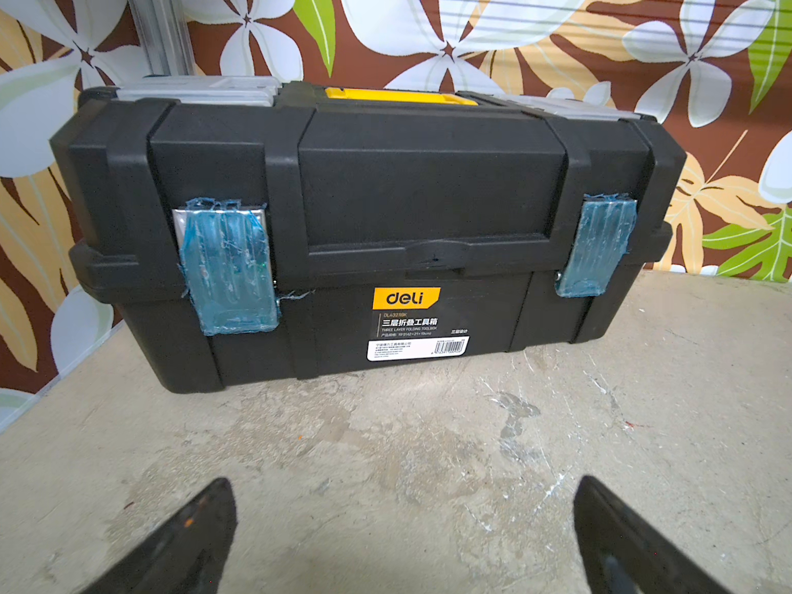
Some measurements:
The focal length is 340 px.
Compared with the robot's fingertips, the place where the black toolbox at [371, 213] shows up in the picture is higher.
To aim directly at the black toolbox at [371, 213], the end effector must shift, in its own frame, up.
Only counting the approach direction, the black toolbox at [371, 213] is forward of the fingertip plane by 14.7 cm.
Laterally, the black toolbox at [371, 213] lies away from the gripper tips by 2.2 cm left.
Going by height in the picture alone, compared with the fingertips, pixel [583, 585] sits lower.
